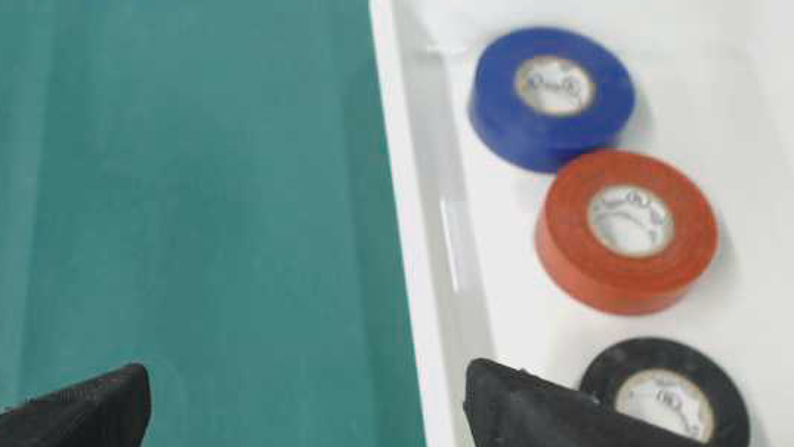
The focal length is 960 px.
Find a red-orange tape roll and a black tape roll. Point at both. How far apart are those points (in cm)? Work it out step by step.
Red-orange tape roll: at (627, 231), depth: about 41.1 cm
Black tape roll: at (657, 381), depth: about 37.0 cm
Difference across the image: about 6.3 cm
Depth difference = 41.1 - 37.0 = 4.1 cm
Total distance = sqrt(difference across the image^2 + depth difference^2) = sqrt(6.3^2 + 4.1^2) = 7.5 cm
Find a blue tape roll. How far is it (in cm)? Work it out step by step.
Location: (552, 95)
Edge pixels: (476, 75), (624, 125)
Size in pixels = sqrt((624 - 476)^2 + (125 - 75)^2) = 156 px
Physical size: about 6.8 cm
Depth = focal length * physical size / size in pixels = 960 * 6.8 / 156 = 41.8 cm
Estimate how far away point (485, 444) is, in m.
0.14
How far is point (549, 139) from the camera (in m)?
0.41
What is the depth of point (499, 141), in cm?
42.5
